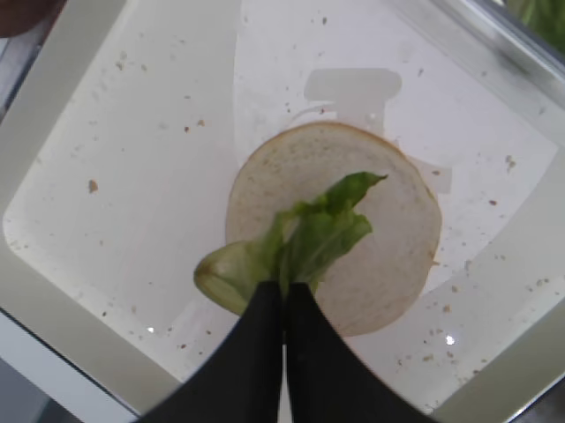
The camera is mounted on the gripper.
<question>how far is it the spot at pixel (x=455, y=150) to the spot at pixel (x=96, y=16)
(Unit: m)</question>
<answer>Approximately 0.166 metres</answer>
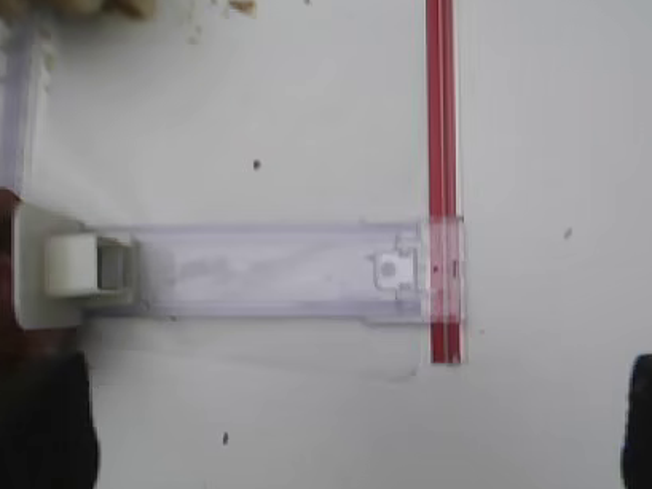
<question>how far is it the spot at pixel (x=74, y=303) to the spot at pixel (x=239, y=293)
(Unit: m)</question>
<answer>Approximately 0.056 metres</answer>
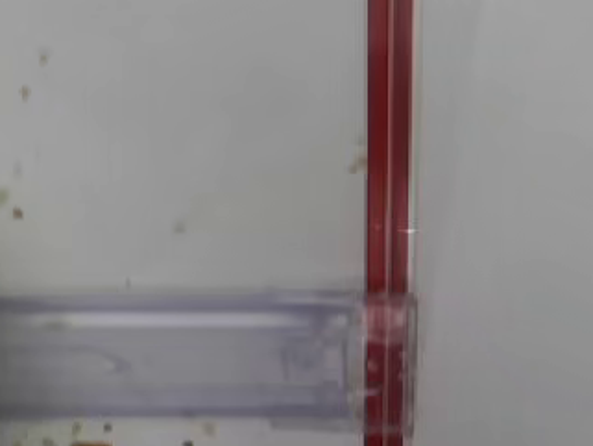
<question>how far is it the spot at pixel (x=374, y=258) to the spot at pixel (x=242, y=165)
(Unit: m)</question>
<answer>Approximately 0.039 metres</answer>
